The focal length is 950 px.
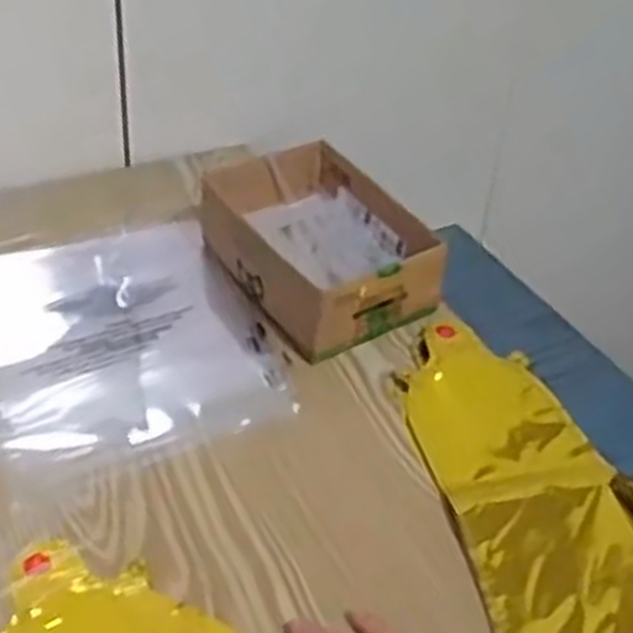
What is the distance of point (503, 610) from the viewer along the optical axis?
58.0 cm

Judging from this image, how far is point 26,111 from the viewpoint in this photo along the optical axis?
0.880m

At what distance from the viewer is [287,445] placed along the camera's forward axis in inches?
26.36

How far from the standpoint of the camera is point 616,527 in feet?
2.069

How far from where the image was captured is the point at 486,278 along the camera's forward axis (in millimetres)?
860

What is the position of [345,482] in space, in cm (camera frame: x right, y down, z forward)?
(2.0, 11.0, 64.9)

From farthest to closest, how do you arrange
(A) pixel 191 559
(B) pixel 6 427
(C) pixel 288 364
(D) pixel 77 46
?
(D) pixel 77 46
(C) pixel 288 364
(B) pixel 6 427
(A) pixel 191 559

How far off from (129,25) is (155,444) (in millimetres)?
410

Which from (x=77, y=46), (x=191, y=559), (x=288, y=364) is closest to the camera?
(x=191, y=559)

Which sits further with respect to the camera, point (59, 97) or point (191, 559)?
point (59, 97)

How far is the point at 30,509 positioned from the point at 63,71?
1.435 ft

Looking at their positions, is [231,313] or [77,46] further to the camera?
[77,46]

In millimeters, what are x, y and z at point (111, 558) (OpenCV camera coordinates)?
(-122, 143, 589)

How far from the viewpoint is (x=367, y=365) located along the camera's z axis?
2.411 ft

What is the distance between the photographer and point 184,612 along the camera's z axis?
562mm

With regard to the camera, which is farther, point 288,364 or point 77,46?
point 77,46

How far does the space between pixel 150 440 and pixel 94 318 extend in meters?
0.133

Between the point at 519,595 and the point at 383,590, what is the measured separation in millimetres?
83

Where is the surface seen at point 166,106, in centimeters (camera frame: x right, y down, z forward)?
(-14.7, -20.5, 92.0)

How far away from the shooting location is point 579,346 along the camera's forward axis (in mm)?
807

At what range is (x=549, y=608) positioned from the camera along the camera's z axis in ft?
1.917

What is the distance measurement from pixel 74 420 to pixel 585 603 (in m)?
0.352

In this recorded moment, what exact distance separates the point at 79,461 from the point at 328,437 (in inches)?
6.61
